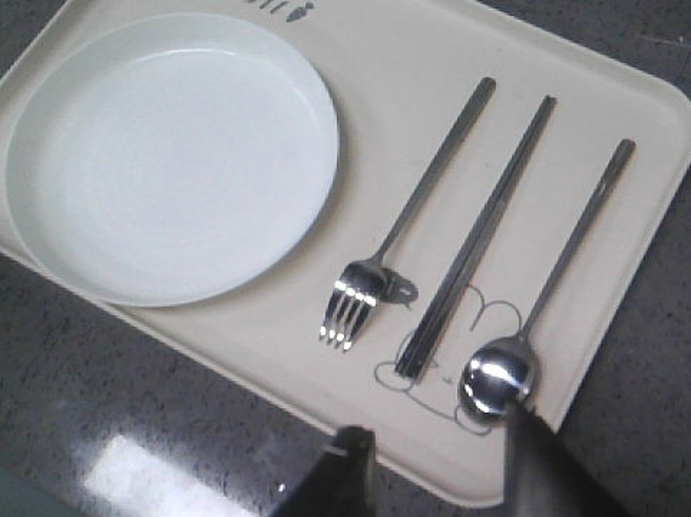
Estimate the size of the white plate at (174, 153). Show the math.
Actual span ≈ 18.4 cm
Edges: (7, 160), (336, 160)
Apparent span = 336 - 7 = 329 px
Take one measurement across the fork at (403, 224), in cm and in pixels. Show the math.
Actual span ≈ 17.9 cm
Edges: (325, 342), (495, 87)
Apparent span = sqrt((495 - 325)^2 + (342 - 87)^2) = 306 px
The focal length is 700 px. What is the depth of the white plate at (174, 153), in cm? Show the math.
Depth = focal length * actual span / apparent span = 700 * 18.4 / 329 = 39.1 cm
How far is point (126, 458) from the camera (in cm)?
35.8
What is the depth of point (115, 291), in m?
0.37
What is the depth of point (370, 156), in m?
0.41
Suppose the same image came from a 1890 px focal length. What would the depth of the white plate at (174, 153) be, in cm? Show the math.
Depth = focal length * actual span / apparent span = 1890 * 18.4 / 329 = 105.7 cm
